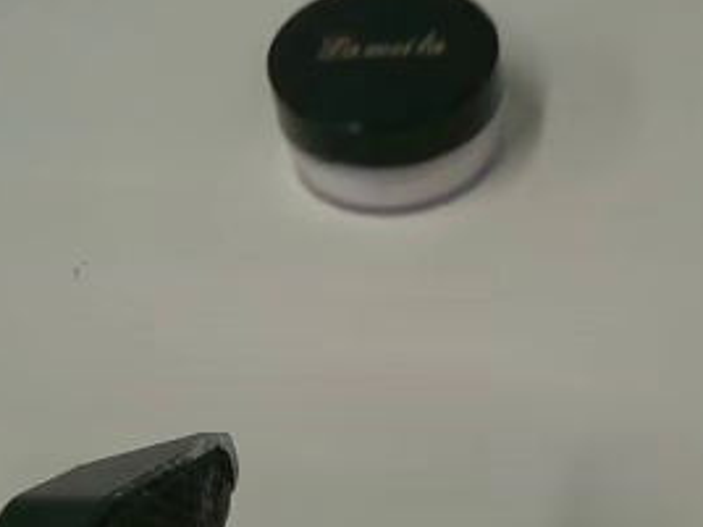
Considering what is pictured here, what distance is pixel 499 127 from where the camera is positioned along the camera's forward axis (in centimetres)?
26.2

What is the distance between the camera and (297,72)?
0.25 meters

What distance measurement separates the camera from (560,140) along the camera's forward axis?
0.26 meters

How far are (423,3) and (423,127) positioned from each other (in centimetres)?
4.1

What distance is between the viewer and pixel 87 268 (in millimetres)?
255

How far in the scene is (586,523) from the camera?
0.599ft

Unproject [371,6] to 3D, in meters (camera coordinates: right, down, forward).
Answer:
(0.006, -0.061, 0.260)

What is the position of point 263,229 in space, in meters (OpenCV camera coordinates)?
(-0.020, -0.008, 0.254)

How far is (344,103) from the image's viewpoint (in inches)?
9.37

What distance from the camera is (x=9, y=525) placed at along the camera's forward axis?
74 millimetres

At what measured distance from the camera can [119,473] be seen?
3.32 inches

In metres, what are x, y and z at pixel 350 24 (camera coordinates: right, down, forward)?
(0.000, -0.056, 0.257)

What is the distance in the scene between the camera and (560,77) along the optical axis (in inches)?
10.64
